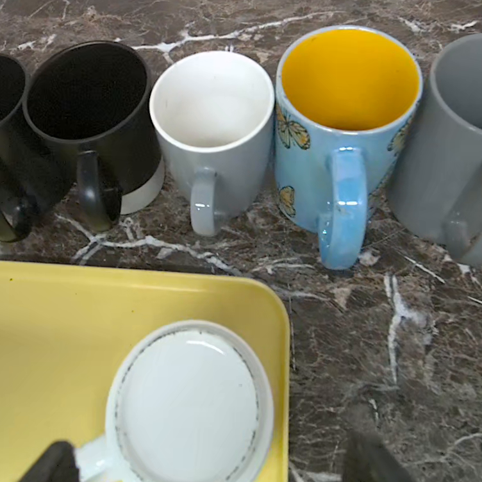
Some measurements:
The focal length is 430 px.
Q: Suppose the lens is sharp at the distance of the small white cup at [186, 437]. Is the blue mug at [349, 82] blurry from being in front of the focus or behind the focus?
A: Behind the focus
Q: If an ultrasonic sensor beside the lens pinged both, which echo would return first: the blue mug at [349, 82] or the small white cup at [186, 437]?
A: The small white cup
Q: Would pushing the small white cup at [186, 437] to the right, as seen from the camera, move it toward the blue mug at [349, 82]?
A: Yes
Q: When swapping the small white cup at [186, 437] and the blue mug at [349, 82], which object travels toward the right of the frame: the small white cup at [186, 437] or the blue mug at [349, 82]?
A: The small white cup
